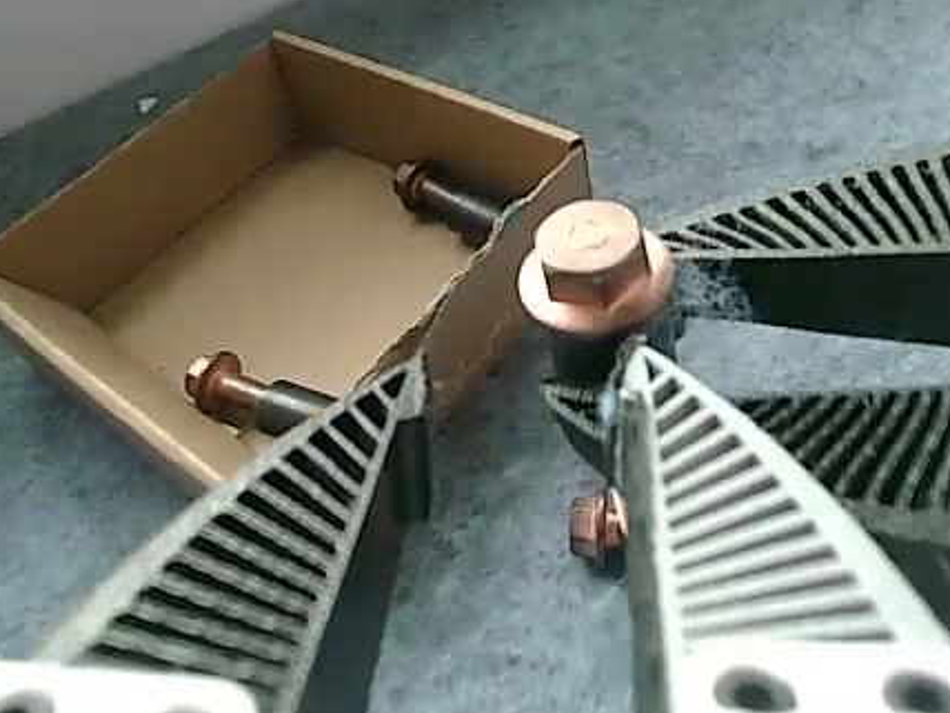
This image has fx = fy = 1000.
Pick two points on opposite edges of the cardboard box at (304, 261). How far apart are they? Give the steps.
Physical size: about 15.3 cm
Edges: (97, 407), (514, 113)
Size in pixels = sqrt((514 - 97)^2 + (407 - 113)^2) = 510 px
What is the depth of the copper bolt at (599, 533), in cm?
25.6
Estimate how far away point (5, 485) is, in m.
0.314
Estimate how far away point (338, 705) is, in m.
0.090
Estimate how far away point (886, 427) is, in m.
0.117
